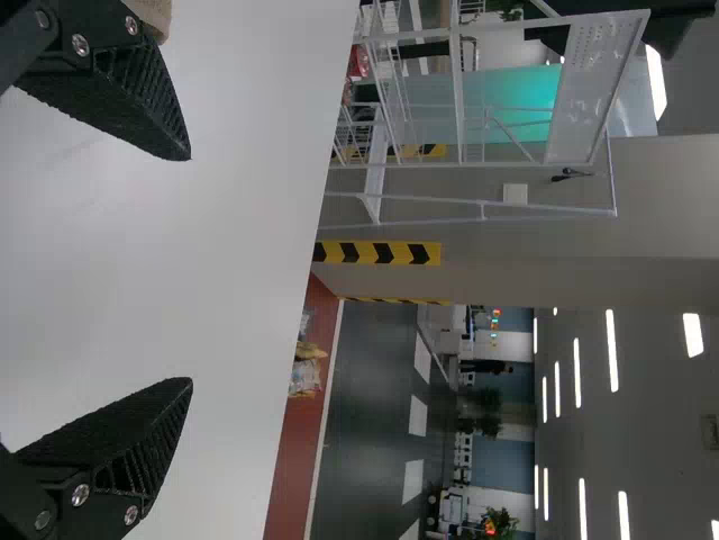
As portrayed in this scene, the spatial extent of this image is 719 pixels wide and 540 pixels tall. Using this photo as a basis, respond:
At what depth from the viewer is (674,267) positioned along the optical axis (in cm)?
204.4

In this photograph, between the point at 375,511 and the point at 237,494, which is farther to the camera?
the point at 375,511

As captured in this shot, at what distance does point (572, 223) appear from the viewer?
7.019 feet

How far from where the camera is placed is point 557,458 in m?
8.747

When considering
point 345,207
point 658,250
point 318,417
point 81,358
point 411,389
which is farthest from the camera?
point 411,389

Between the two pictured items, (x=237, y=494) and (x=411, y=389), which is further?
(x=411, y=389)

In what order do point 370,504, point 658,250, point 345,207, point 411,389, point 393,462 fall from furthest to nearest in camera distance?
point 411,389, point 393,462, point 370,504, point 345,207, point 658,250

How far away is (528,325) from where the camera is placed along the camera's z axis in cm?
913.7

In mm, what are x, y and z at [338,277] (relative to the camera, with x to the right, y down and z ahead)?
(-158, 61, 2721)

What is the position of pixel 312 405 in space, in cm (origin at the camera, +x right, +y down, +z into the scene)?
(-33.6, 90.0, 287.6)

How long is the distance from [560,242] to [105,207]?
214.6cm

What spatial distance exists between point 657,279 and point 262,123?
233.6 centimetres

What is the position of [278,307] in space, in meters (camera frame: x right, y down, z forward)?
(-0.103, 0.048, 0.529)

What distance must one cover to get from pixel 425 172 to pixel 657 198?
1143 mm

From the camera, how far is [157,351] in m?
0.341

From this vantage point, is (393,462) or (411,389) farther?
(411,389)

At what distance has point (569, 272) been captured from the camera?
2254 millimetres

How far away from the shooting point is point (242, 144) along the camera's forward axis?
1.479 feet

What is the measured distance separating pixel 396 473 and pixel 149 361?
19.143ft

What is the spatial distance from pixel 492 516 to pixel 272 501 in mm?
8138

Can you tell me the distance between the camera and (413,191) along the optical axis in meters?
2.442

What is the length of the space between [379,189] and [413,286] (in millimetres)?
730

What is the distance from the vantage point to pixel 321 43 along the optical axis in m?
0.644
